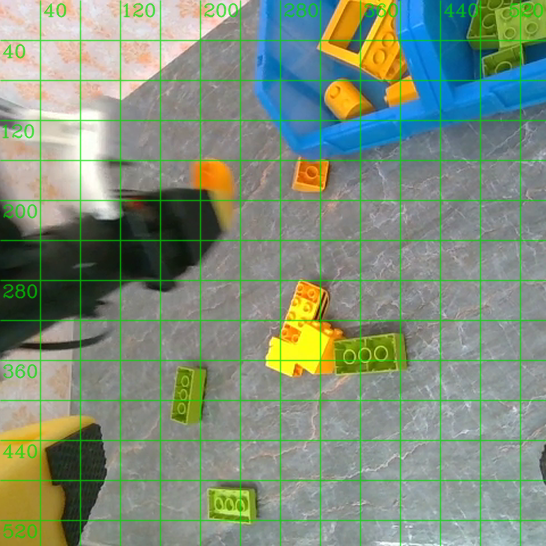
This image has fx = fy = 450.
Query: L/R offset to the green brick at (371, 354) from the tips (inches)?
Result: My estimate is 1.7 inches to the right.
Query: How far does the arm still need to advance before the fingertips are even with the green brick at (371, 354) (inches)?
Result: Roughly 9.9 inches ahead of the tips.
